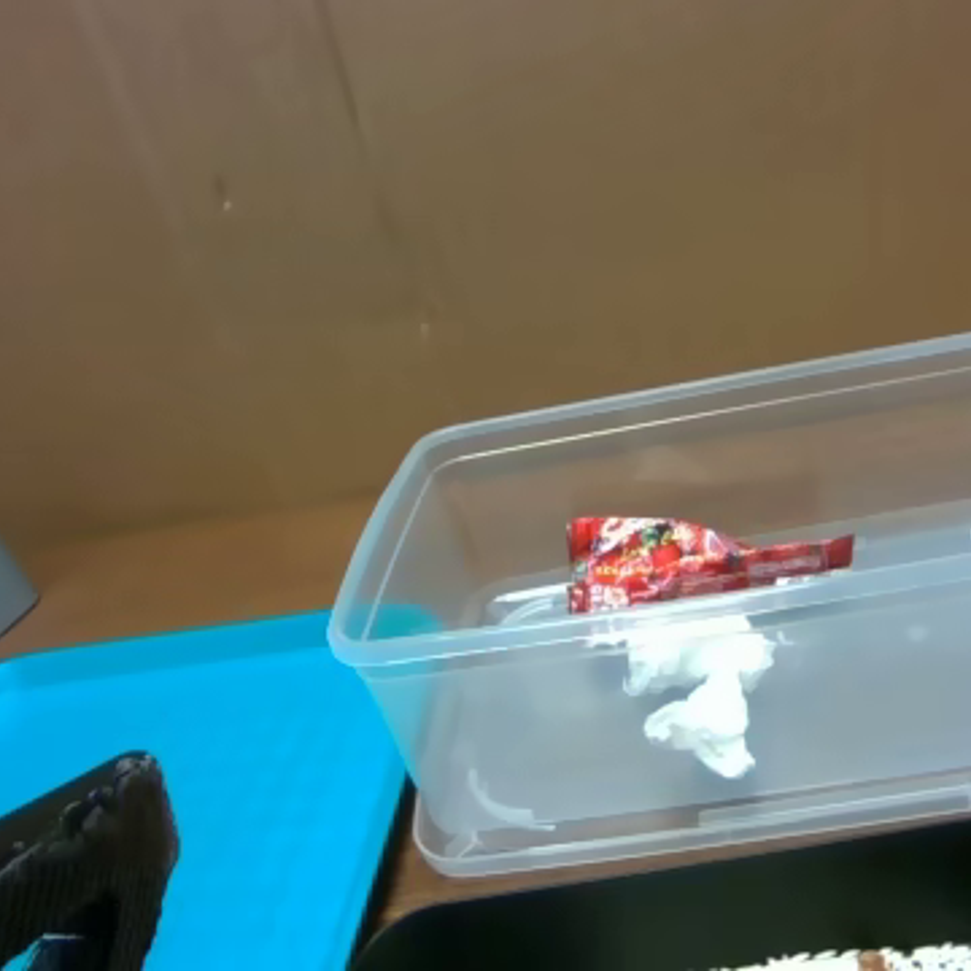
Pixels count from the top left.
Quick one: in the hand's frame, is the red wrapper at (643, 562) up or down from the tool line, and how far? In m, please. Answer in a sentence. The gripper's vertical error to the red wrapper at (643, 562), expressed in its own frame, is 0.13 m down.
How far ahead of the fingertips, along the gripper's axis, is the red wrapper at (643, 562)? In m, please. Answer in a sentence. The red wrapper at (643, 562) lies ahead of the gripper tips, along the gripper axis, by 0.29 m.
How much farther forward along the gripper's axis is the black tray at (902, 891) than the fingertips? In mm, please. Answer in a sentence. Only counting the approach direction, the black tray at (902, 891) is forward of the fingertip plane by 109 mm.
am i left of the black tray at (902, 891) Yes
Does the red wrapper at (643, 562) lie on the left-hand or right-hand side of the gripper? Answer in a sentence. Relative to my fingers, the red wrapper at (643, 562) is on my right.
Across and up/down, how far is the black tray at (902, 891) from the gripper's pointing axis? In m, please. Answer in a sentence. To center the black tray at (902, 891) on the tool axis, the gripper moves 0.09 m right and 0.14 m down.
